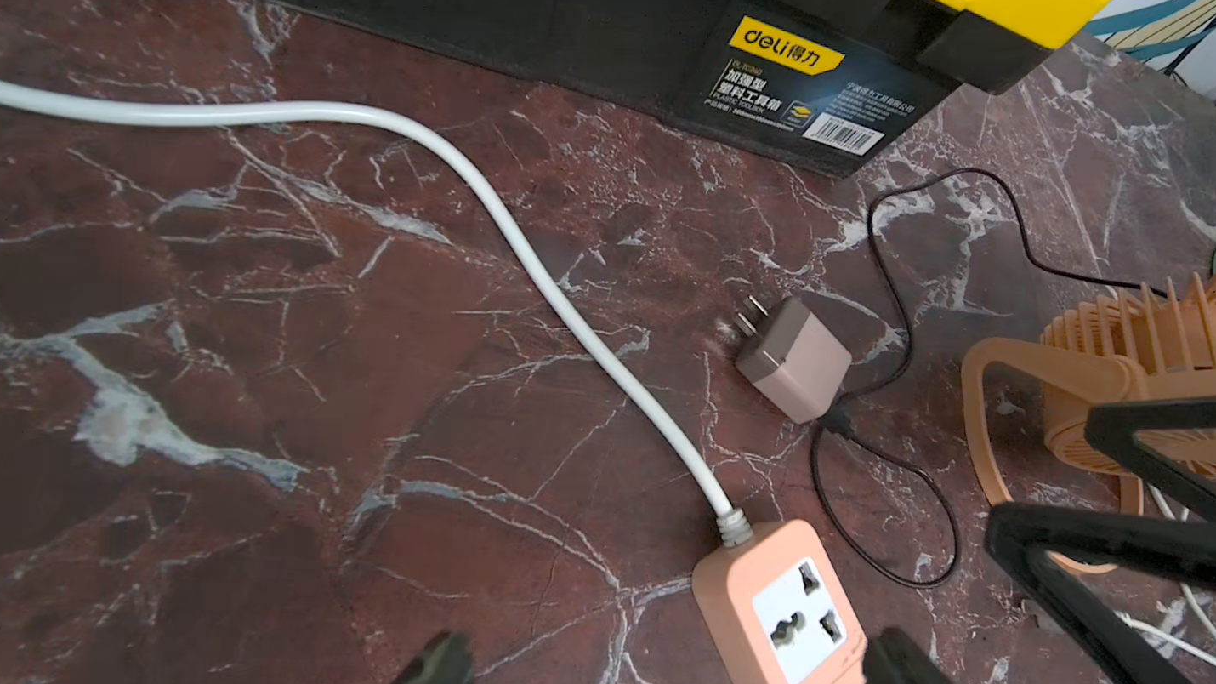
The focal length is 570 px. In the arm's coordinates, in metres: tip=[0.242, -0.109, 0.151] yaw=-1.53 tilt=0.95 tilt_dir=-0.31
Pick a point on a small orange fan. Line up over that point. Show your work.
Small orange fan: pixel (1195, 349)
Spot straight below the gripper: (502, 617)
Offset right in the picture ≈ 0.273 m
Offset up in the picture ≈ 0.100 m
Picture right, in the arm's axes = (cos(yaw), sin(yaw)) = (cos(-1.53), sin(-1.53)) = (0.041, -0.999)
Picture up, in the arm's axes = (-sin(yaw), cos(yaw)) = (0.999, 0.041)
Move = offset right × picture right + offset up × picture up = 0.273 × (0.041, -0.999) + 0.100 × (0.999, 0.041) = (0.111, -0.269) m
New position = tip + move = (0.242, -0.109) + (0.111, -0.269) = (0.353, -0.378) m
Length of the move = √(0.111² + (-0.269)²) = 0.291 m
Lined up before moving (within 0.02 m)? 0.291 ≥ 0.02, so no
